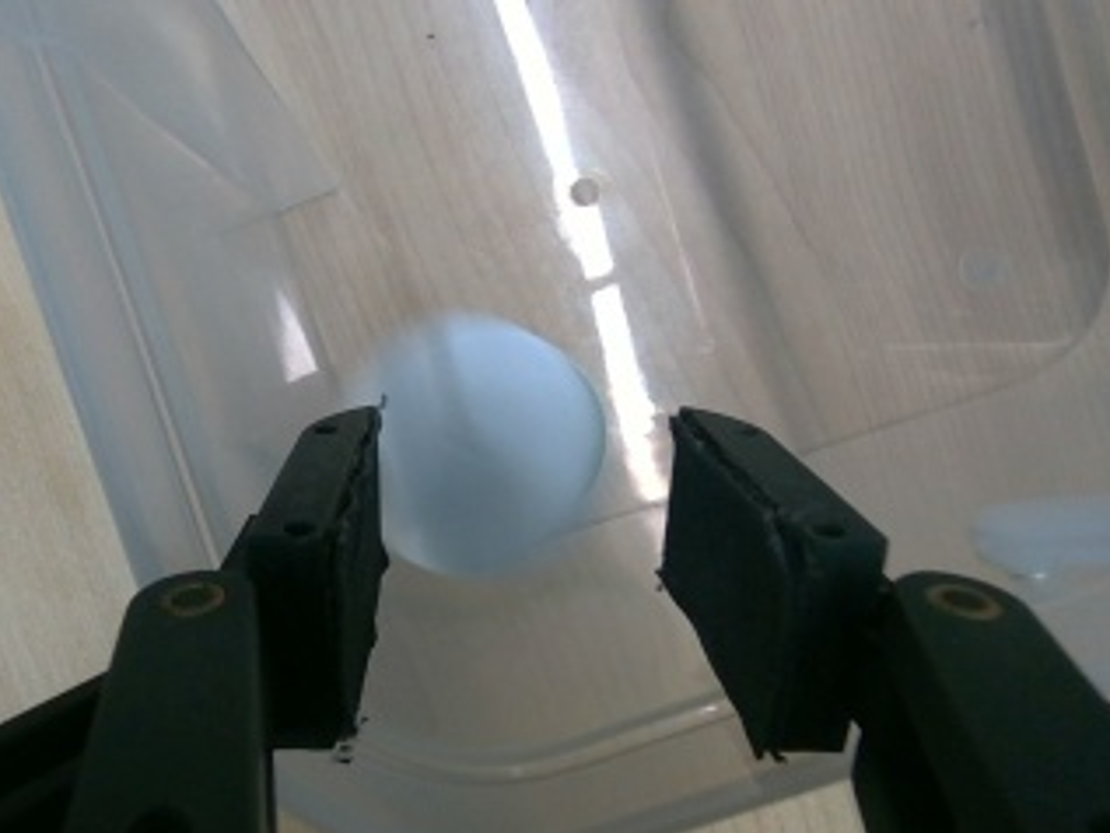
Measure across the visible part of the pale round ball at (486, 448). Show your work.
Actual size ≈ 6.0 cm
Endpoints: (450, 312), (518, 566)
Size in pixels = √((518 - 450)² + (566 - 312)²) = 263 px
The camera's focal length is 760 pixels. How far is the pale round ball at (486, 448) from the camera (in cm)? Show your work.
Distance from the camera = focal length · actual size / size in pixels = 760 · 6.0 / 263 = 17.3 cm
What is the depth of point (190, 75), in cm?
17.1
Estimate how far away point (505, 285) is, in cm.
17.3
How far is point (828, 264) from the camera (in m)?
0.17
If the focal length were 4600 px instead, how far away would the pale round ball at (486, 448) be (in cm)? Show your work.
Distance from the camera = focal length · actual size / size in pixels = 4600 · 6.0 / 263 = 104.9 cm
